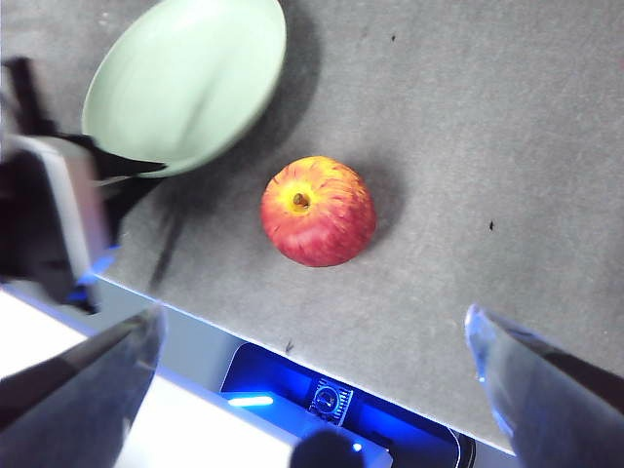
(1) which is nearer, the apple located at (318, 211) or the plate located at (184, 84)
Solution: The apple.
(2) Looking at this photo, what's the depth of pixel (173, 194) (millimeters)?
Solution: ~383 mm.
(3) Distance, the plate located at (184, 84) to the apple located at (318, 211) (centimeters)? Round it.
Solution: ~23 cm.
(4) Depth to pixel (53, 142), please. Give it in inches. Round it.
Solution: ~9 in.
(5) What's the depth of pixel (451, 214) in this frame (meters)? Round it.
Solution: ~0.30 m.
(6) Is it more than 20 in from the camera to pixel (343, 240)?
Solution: No.
